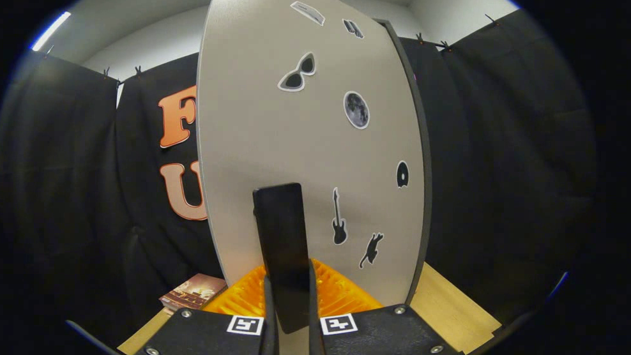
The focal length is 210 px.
What is the distance between the camera and pixel [198, 232]? (in cm) Leave out the unit.
80.0
Find the depth of pixel [177, 196]. (in cm) Leave out the unit.
78.4
Tell me the distance from the camera to pixel [409, 48]. (in cm) Leave out the unit.
87.2
I want to know how far pixel [452, 90] is from the camera. (in cm) Leave out the unit.
88.9
